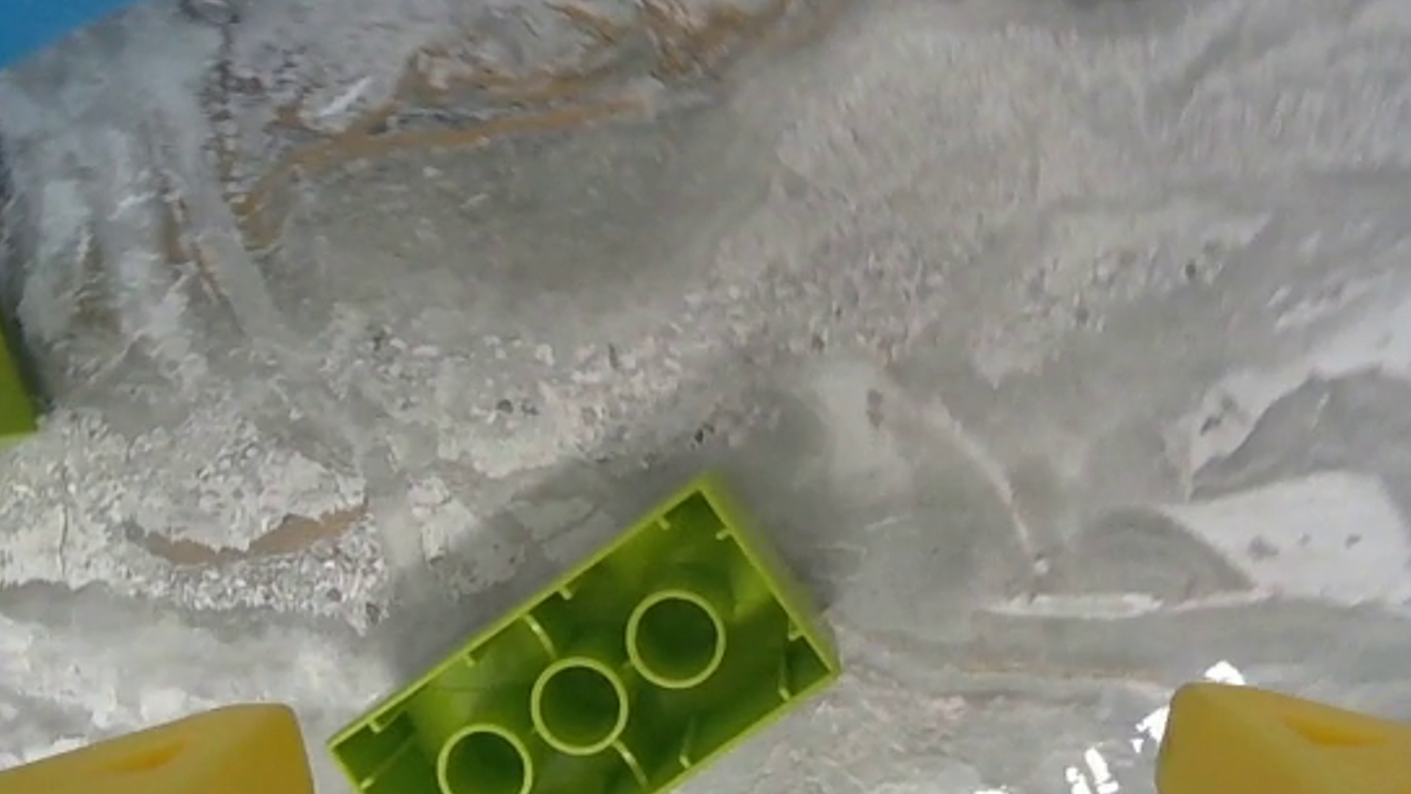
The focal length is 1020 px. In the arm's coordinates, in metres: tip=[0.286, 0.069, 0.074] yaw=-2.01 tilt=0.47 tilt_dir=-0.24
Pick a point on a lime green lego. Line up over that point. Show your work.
Lime green lego: at (675, 642)
Where the gripper would land: (767, 610)
Offset right in the image ≈ -0.013 m
Offset up in the image ≈ -0.004 m
Image right, in the arm's axes = (cos(yaw), sin(yaw)) = (cos(-2.01), sin(-2.01)) = (-0.425, -0.905)
Image up, in the arm's axes = (-sin(yaw), cos(yaw)) = (0.905, -0.425)
Move = offset right × image right + offset up × image up = -0.013 × (-0.425, -0.905) + (-0.004) × (0.905, -0.425) = (0.002, 0.013) m
Target = tip + move = (0.286, 0.069) + (0.002, 0.013) = (0.288, 0.082) m
Distance to move = √(0.002² + 0.013²) = 0.013 m
Already lined up (within 0.02 m)? 0.013 < 0.02, so yes
